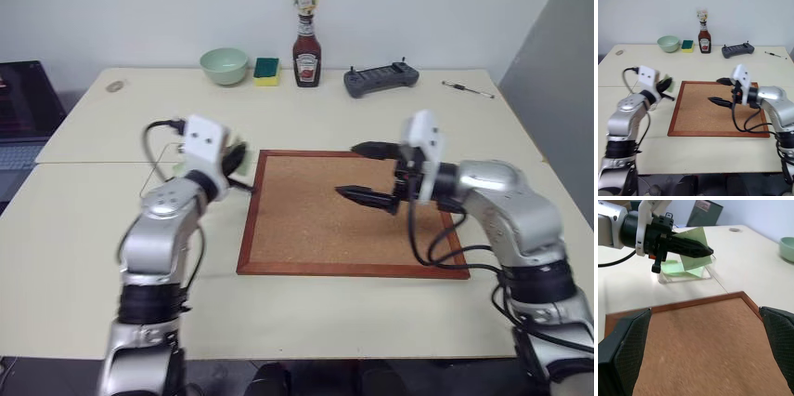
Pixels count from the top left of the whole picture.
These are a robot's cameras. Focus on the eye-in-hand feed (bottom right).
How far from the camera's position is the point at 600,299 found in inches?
13.29

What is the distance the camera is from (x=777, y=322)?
8.5cm

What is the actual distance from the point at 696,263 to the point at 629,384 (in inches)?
10.31

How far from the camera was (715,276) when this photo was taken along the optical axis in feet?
1.50

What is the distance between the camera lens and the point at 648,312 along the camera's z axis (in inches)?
3.87

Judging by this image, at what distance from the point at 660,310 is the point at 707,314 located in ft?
0.30

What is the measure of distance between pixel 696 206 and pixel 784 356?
3.889 feet

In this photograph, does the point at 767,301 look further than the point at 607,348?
Yes

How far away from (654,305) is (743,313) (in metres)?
0.18

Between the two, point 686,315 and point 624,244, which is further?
point 686,315

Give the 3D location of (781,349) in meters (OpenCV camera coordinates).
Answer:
(0.042, 0.025, 0.080)

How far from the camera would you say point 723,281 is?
1.448 feet

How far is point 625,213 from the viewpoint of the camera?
0.760ft

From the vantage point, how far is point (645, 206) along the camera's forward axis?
20.5cm

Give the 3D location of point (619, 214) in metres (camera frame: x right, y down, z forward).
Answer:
(-0.109, -0.119, 0.222)

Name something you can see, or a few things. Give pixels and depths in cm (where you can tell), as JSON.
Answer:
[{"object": "green note", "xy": [696, 262], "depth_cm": 30.2}, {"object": "clear box", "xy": [686, 270]}]

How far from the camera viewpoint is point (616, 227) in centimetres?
22.6

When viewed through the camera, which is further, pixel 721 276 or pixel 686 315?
pixel 721 276
